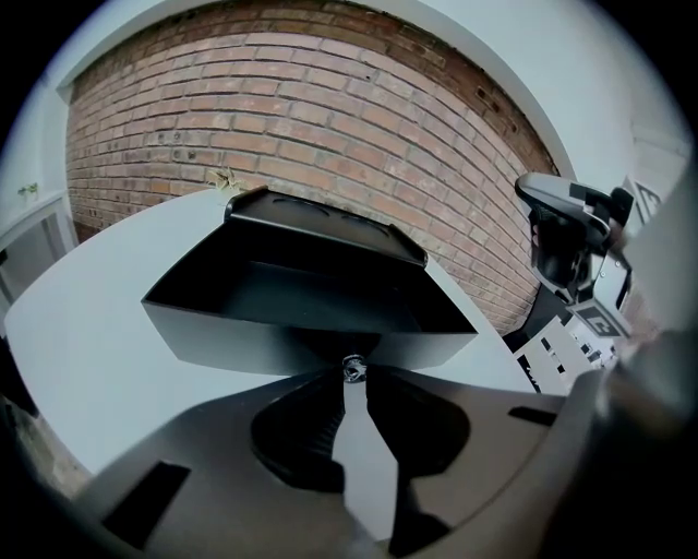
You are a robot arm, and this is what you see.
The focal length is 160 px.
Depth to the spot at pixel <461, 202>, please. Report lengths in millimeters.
489 mm

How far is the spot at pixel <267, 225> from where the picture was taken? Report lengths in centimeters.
14.4 cm

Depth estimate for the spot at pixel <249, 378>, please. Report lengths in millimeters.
108 mm

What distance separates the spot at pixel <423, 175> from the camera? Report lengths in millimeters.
439 mm

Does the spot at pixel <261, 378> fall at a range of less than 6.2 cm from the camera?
Nope

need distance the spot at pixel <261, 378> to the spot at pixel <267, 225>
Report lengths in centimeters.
13.9 cm

